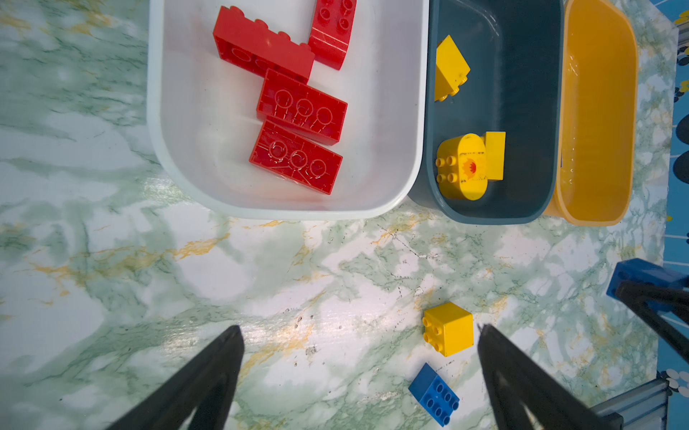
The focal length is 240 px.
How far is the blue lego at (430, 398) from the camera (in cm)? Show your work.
Physical size ~ 3.2 cm
Endpoints: (422, 406), (446, 384)
Size in pixels = sqrt((446 - 422)**2 + (406 - 384)**2) = 33 px
Distance = focal length * physical size / size in pixels = 240 * 3.2 / 33 = 23.3 cm
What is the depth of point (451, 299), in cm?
28.2
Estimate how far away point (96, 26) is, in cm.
15.7
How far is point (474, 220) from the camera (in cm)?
20.3
